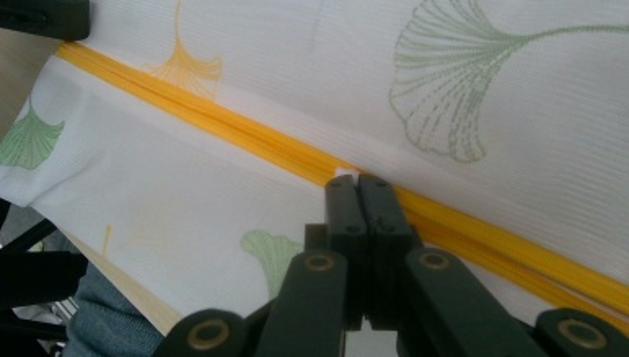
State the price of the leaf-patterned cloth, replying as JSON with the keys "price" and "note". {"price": null, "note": "The photo doesn't show what the cloth cost, so I can't tell."}
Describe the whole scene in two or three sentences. A dark gripper with jointed fingers reaches over a white textured cloth printed with green and yellow fan-shaped leaves. A long yellow-orange strip runs diagonally across the cloth, and the gripper's fingertips are right at it. Part of a pale wooden-looking surface, some blue-grey fabric and another dark object show around the left side.
how far away is the point at [224, 121] from the point at [197, 69]
Use a full sentence. The distance from the point at [197, 69] to the point at [224, 121] is 28 mm.
Report the depth value at the point at [52, 276]. Use a full sentence. From where the picture was taken, the point at [52, 276] is about 396 mm away.
Quick check: how far is the point at [546, 105] from the point at [549, 10]? Use a full sentence. The actual distance between the point at [546, 105] and the point at [549, 10] is close to 27 mm.
